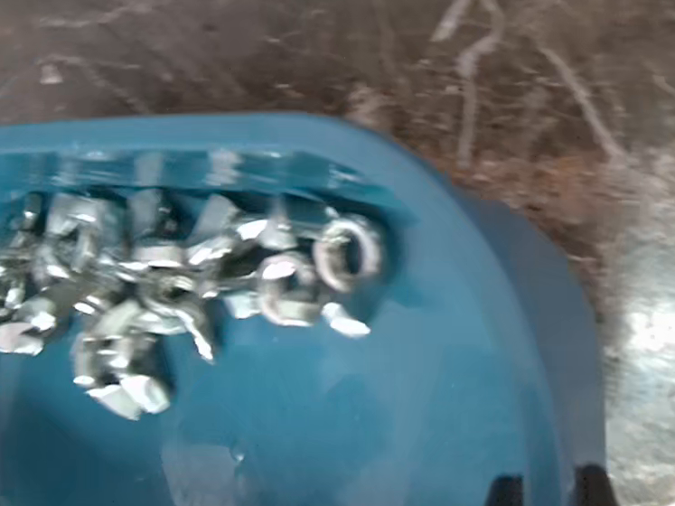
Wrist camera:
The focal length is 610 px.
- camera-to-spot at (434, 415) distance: 6.7 inches.
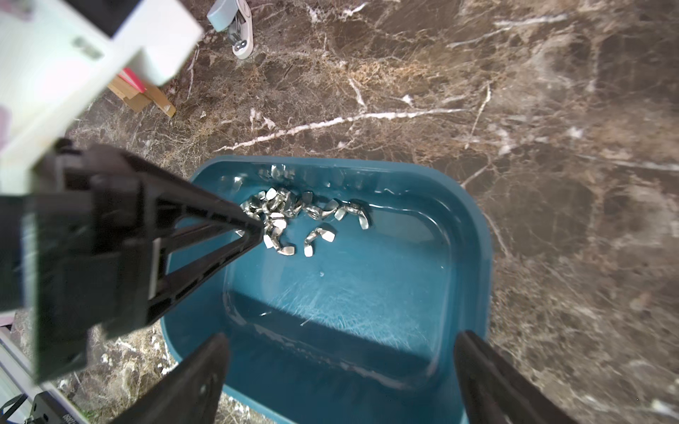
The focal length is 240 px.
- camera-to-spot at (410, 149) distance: 8.4 inches.
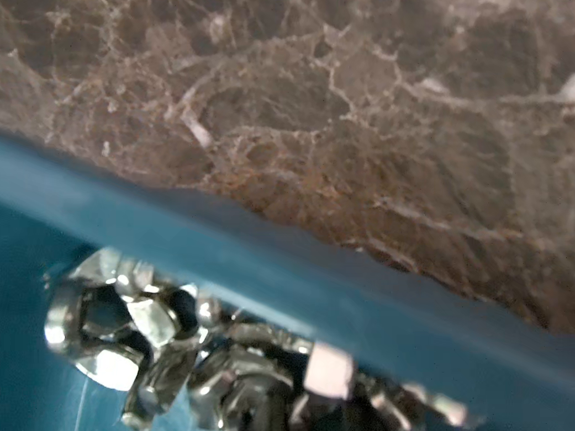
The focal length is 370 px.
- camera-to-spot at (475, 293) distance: 3.6 inches.
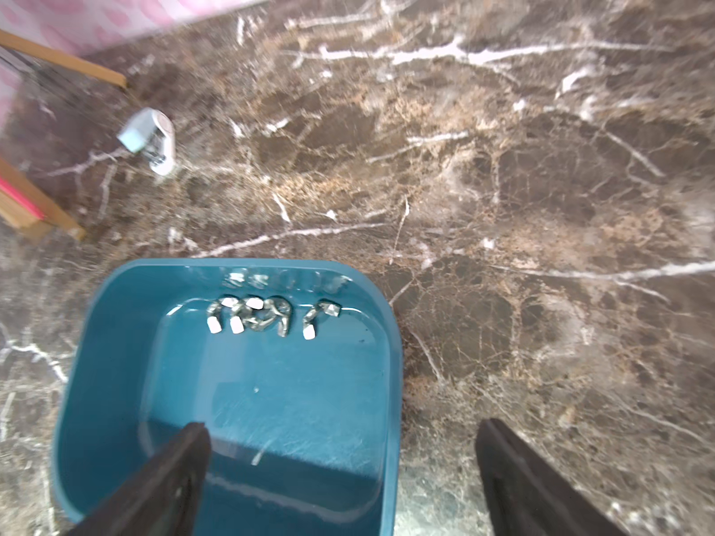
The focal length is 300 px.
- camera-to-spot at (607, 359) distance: 7.4 inches.
